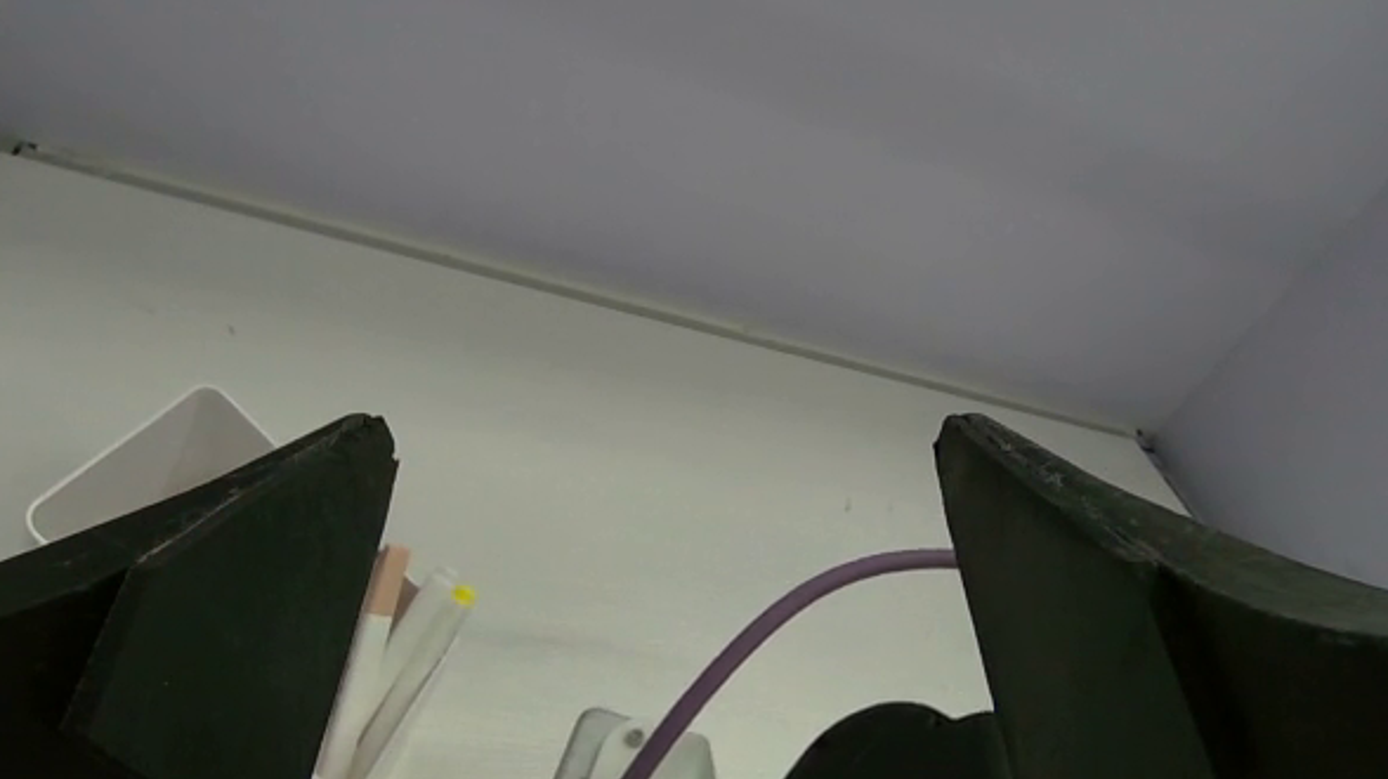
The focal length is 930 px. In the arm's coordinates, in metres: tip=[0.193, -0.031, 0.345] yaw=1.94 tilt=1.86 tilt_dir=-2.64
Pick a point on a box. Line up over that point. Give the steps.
Box: at (197, 440)
Spot straight below the gripper: below the image
Offset right in the image ≈ -0.130 m
Offset up in the image ≈ 0.183 m
Image right, in the arm's axes = (cos(yaw), sin(yaw)) = (cos(1.94), sin(1.94)) = (-0.361, 0.933)
Image up, in the arm's axes = (-sin(yaw), cos(yaw)) = (-0.933, -0.361)
Move = offset right × image right + offset up × image up = -0.130 × (-0.361, 0.933) + 0.183 × (-0.933, -0.361) = (-0.124, -0.187) m
Target = tip + move = (0.193, -0.031) + (-0.124, -0.187) = (0.069, -0.218) m
Distance to move = √((-0.124)² + (-0.187)²) = 0.224 m
Lined up already (within 0.02 m)? 0.224 ≥ 0.02, so no
